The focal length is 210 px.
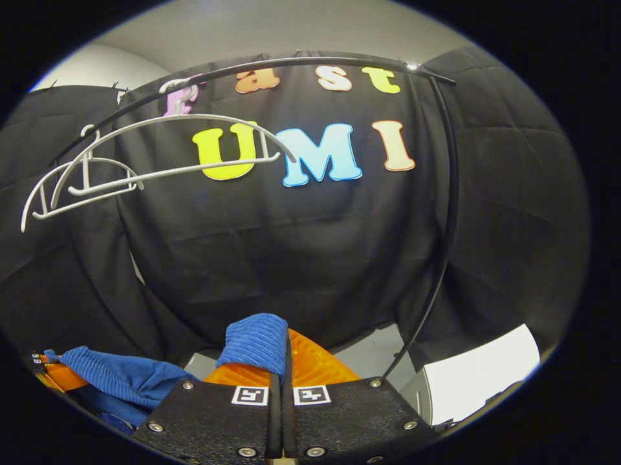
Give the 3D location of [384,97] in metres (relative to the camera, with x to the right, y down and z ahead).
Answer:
(0.438, -0.823, 0.845)

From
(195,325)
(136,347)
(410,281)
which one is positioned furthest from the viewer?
(410,281)

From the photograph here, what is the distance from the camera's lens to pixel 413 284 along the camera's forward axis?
1174 mm

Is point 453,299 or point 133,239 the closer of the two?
point 133,239

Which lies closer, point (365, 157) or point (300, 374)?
point (300, 374)

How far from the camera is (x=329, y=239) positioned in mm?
953

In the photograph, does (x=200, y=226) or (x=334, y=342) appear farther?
(x=334, y=342)

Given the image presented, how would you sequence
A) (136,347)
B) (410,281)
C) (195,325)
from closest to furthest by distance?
(136,347)
(195,325)
(410,281)

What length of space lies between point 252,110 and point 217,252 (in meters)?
0.821

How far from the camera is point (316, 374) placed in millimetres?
81

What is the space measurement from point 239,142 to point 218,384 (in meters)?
1.029

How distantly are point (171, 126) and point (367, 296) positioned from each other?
151.9 cm

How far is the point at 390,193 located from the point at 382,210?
0.349ft

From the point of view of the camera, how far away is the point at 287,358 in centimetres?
9.8

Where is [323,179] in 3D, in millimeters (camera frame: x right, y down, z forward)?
(62, -275, 920)

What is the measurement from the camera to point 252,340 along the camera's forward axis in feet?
0.340

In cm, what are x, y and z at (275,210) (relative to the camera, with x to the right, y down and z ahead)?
(-15.7, -11.1, 92.2)

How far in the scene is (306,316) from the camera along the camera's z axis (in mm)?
998

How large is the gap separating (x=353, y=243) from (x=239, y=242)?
1.748ft

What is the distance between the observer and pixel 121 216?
0.730 meters

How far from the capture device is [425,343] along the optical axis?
0.988 metres

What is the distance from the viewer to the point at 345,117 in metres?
0.863

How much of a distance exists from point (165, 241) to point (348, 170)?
96.8 cm
